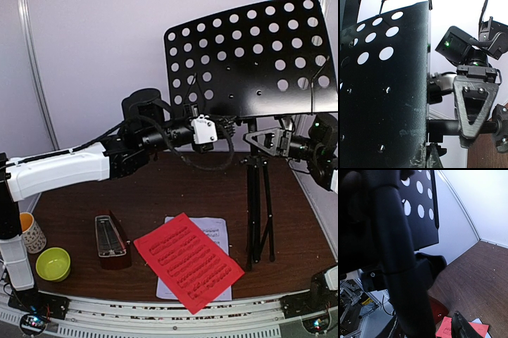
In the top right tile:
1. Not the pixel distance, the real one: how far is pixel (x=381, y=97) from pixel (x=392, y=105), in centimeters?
1.7 cm
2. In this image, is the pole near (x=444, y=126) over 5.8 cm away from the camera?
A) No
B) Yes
B) Yes
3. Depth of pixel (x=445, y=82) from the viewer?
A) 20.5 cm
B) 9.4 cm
A) 20.5 cm
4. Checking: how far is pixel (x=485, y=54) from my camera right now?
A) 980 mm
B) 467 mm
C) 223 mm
C) 223 mm
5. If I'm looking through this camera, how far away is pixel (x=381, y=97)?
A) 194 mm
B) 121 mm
B) 121 mm
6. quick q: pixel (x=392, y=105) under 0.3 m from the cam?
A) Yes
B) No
A) Yes
